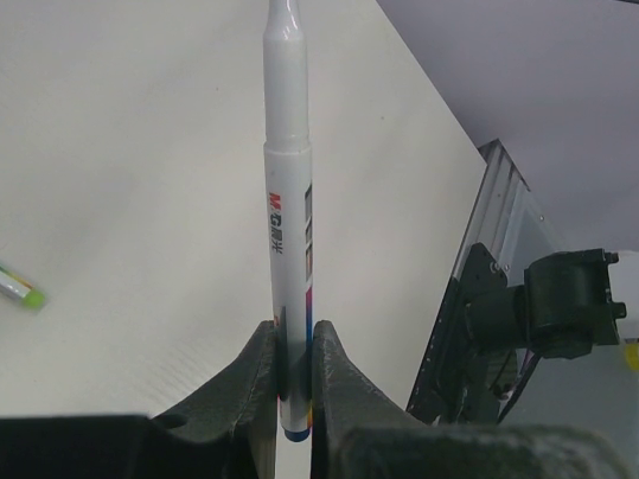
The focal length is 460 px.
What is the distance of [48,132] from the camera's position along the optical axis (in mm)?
265

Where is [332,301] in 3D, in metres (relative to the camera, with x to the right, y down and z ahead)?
(0.011, 0.051, 0.379)

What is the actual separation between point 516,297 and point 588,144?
293mm

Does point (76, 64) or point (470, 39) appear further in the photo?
point (470, 39)

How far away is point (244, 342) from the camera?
31.4 cm

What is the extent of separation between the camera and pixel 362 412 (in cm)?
7.8

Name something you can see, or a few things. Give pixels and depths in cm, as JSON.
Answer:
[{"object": "grey-white pen", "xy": [288, 178], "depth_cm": 9.7}]

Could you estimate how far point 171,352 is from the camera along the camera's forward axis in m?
0.279

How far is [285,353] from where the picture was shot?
0.122 m

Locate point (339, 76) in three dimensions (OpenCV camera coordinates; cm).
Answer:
(2.0, -16.3, 46.5)

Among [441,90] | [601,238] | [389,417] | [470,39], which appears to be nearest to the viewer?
[389,417]

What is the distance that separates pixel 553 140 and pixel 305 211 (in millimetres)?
620

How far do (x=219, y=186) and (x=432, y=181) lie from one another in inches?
11.12

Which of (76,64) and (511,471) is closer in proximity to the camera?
(511,471)

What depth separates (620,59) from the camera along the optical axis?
52.2cm

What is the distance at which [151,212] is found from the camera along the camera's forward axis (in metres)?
0.294

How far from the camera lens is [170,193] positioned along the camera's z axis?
306 millimetres

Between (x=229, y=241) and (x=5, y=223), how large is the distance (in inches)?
5.26
